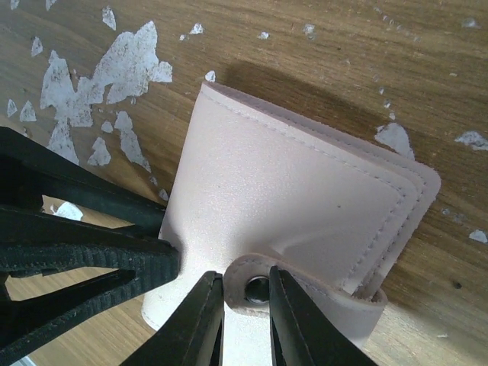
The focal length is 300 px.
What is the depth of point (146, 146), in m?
0.134
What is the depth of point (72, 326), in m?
0.106
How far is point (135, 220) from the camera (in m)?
0.125
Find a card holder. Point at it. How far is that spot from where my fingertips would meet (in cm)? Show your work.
Where the fingertips would meet: at (246, 286), depth ≈ 9.6 cm
Card holder: at (278, 188), depth ≈ 8.9 cm
Ahead = object depth − fingertip depth = 8.9 − 9.6 = -0.7 cm
Right of the fingertips ≈ 0.9 cm
Down from the fingertips ≈ -3.2 cm
Total distance = √(ahead² + right² + down²) = √((-0.7)² + 0.9² + (-3.2)²) = 3.4 cm
